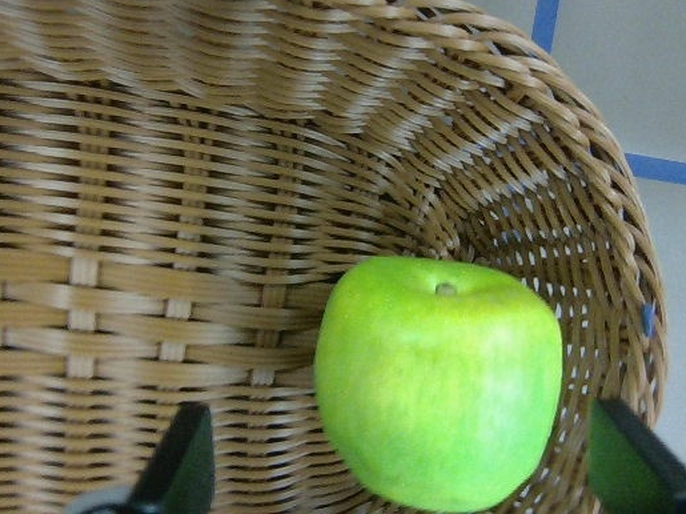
Is the green apple near (438,360) still farther away than 6 cm along the line the tool tip is pointing?

no

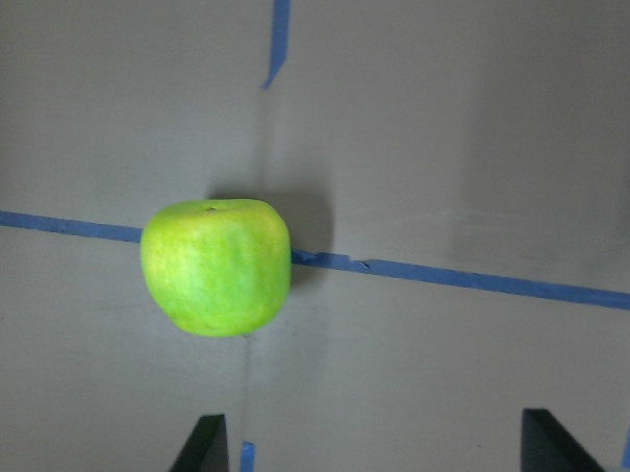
Is the green apple near (216,255) still farther away than 4 cm along the line the tool tip is pointing?

yes

